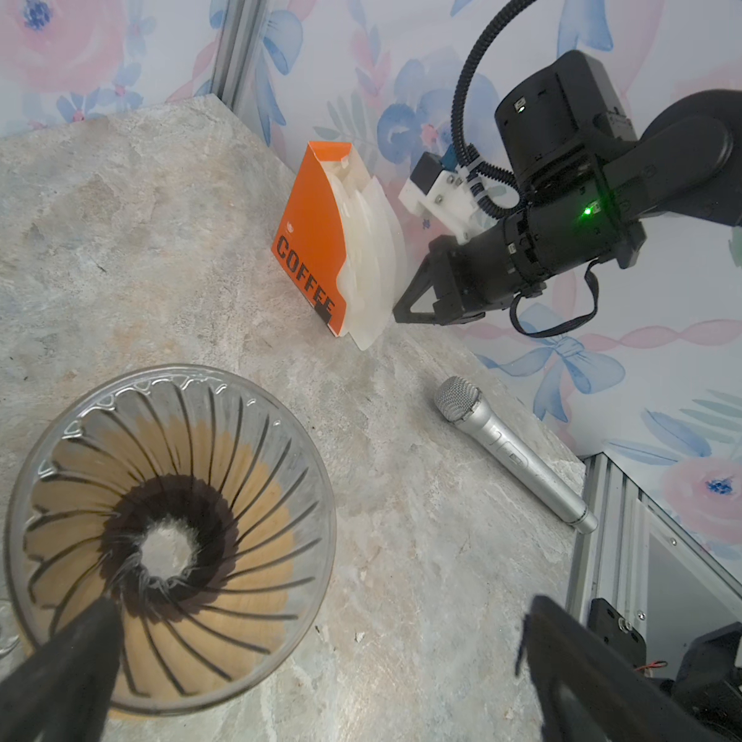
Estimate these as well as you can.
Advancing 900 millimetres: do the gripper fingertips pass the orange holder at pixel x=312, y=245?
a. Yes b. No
a
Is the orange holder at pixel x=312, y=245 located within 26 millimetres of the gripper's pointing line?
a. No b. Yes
b
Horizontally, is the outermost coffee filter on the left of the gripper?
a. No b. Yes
a
